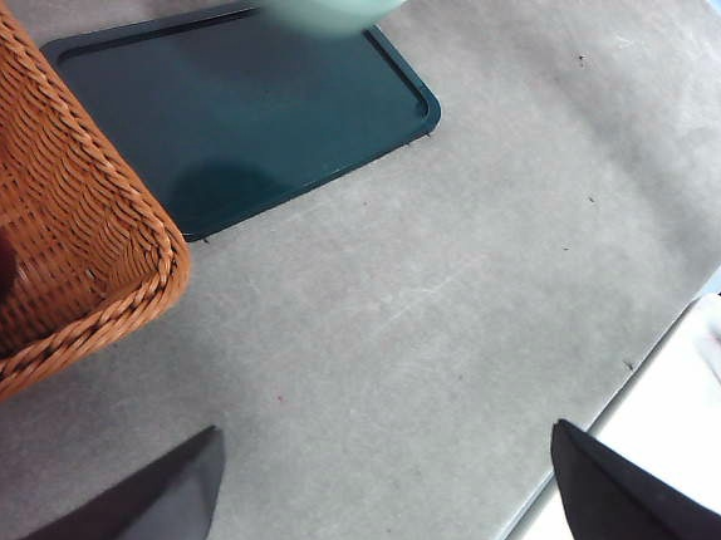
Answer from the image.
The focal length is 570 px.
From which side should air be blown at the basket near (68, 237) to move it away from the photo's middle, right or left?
right
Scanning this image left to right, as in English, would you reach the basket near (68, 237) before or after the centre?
before
